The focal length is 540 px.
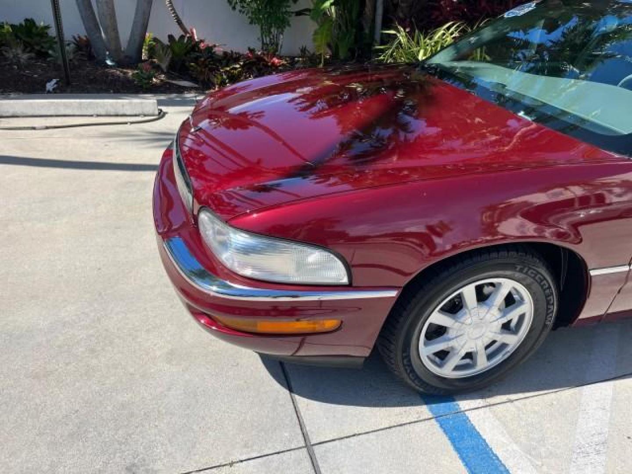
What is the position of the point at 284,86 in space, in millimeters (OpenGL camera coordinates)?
(-185, 872, -3117)

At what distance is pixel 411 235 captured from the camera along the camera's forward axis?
1.95 meters

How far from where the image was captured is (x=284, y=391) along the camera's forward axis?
8.08ft

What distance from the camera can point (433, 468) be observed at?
2.13 metres

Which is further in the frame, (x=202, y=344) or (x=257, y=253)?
(x=202, y=344)

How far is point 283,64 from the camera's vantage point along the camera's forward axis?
7598 mm

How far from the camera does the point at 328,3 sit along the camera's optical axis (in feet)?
22.6

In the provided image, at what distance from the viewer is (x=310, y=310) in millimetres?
1980

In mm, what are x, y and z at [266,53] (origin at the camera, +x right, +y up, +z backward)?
(-707, 2599, -7621)

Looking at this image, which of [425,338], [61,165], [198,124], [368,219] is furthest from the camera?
[61,165]

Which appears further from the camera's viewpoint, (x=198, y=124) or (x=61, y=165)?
(x=61, y=165)

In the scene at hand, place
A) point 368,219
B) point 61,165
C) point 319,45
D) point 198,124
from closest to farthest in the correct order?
point 368,219 → point 198,124 → point 61,165 → point 319,45

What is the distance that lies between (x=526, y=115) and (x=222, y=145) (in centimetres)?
143

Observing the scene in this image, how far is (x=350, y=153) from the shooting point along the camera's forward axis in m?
2.23

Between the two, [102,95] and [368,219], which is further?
[102,95]

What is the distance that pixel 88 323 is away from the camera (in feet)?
9.16

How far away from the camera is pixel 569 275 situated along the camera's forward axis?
2.36 metres

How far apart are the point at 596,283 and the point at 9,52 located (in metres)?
7.08

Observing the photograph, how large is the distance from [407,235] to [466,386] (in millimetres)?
932

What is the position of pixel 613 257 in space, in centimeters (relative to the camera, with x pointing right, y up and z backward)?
(124, -9, -225)

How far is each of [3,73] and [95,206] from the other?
12.6 ft

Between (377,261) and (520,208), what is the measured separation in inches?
23.2

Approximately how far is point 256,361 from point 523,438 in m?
1.24
